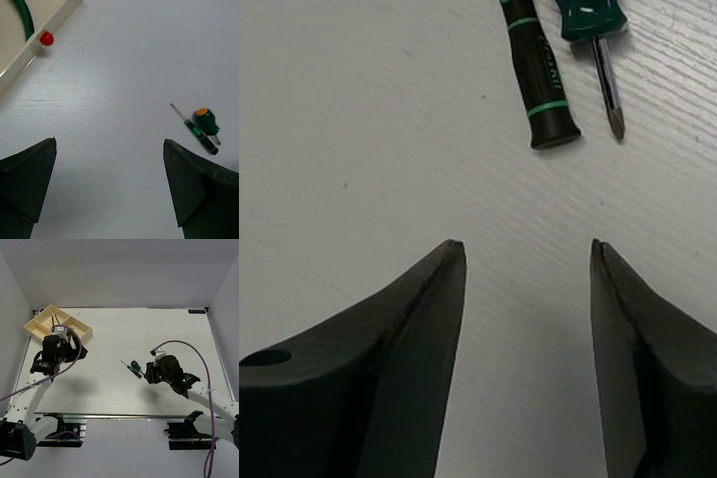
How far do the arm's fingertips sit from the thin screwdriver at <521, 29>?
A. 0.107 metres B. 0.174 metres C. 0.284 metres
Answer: A
